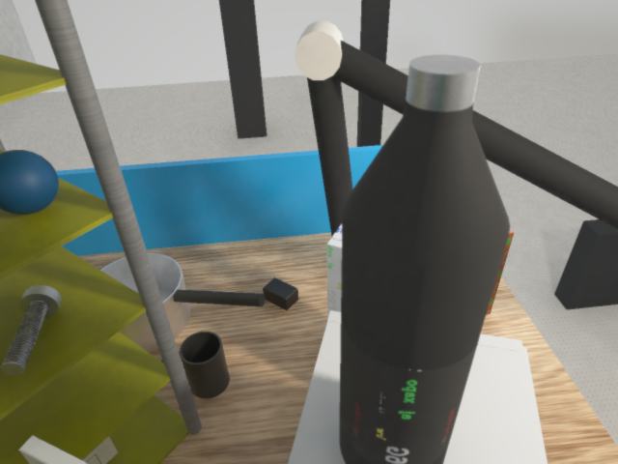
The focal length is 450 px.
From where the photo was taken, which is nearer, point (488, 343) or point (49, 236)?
point (49, 236)

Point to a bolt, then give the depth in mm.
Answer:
(36, 313), 474 mm

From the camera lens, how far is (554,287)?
81.10 inches

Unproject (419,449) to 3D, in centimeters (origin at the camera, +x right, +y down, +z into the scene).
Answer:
(7.5, 14.7, 30.3)

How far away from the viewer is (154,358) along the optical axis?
61.6cm

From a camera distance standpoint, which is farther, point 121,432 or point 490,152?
point 121,432

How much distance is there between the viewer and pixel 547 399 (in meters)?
0.69

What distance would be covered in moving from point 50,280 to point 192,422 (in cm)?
28.2

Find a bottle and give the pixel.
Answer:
(417,272)

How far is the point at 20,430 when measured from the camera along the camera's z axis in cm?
53.6

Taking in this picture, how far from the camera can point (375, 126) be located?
2.24 m

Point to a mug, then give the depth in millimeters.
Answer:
(208, 372), 680 millimeters

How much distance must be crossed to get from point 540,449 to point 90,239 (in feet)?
3.11

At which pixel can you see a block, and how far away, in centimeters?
(281,293), 86.0 centimeters

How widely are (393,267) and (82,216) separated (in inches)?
13.46

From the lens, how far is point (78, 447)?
1.695 ft

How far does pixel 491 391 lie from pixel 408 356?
217 millimetres

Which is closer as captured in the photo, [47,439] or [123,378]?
[47,439]

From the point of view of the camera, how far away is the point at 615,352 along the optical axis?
1758 millimetres

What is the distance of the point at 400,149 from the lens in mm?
208

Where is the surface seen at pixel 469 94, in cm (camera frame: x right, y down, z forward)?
(6.9, -5.9, 19.2)
